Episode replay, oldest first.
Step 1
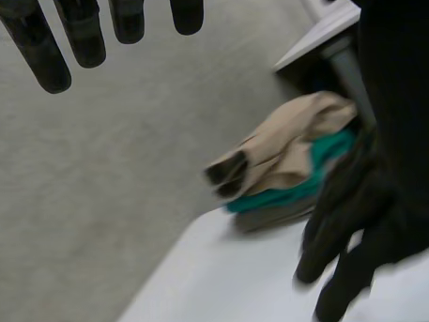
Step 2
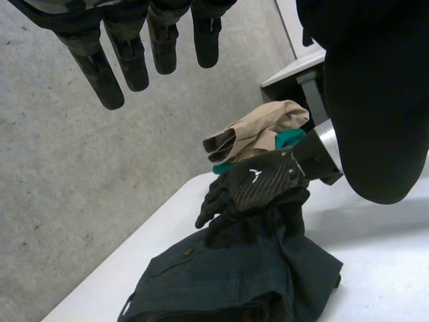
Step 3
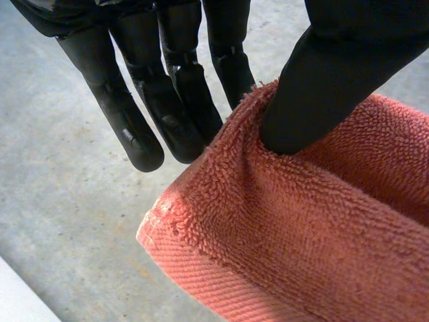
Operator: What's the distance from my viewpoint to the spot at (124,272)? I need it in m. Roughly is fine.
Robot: About 0.71 meters.
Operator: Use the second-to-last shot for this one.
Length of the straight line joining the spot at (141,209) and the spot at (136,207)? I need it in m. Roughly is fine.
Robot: About 0.02 meters.
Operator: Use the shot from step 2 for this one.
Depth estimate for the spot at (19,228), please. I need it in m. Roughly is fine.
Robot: About 0.55 meters.
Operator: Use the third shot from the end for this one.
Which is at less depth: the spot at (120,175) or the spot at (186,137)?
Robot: The spot at (120,175).
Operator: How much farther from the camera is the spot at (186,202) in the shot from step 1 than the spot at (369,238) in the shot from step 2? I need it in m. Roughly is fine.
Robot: 0.64 meters.
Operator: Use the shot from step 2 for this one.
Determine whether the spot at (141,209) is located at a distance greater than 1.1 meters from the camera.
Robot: No.
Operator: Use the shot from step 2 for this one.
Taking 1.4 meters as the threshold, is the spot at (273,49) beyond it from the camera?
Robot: Yes.
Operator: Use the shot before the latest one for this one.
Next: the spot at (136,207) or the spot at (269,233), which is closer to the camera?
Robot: The spot at (269,233).
